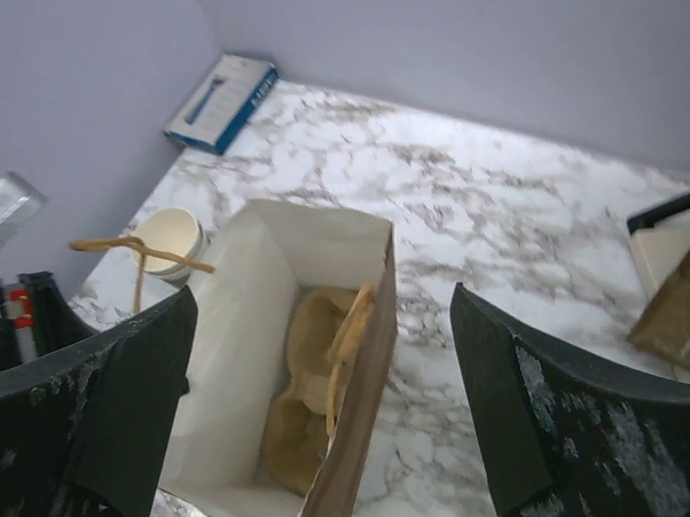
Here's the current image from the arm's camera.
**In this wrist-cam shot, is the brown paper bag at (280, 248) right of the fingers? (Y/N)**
N

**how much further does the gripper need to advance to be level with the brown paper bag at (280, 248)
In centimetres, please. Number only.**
18.2

